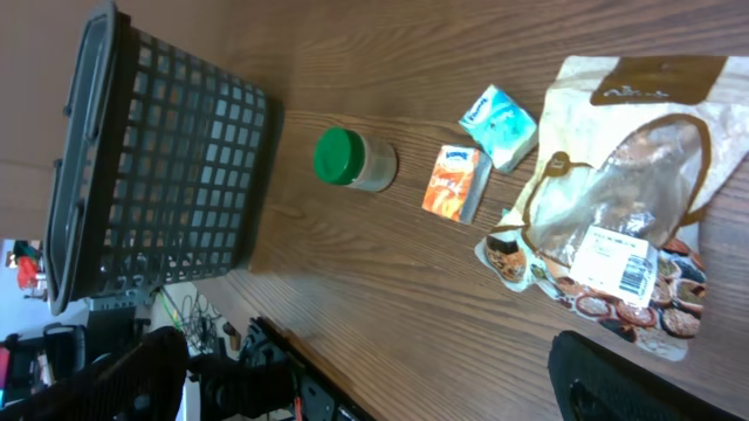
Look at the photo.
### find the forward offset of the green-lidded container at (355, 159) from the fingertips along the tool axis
33.7 cm.

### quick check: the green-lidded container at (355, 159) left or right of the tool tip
Left.

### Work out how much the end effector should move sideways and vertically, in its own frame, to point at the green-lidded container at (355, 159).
Left by 2.0 cm, then down by 5.5 cm.

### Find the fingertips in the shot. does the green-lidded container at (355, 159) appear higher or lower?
Higher.

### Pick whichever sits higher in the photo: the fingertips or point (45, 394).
The fingertips.

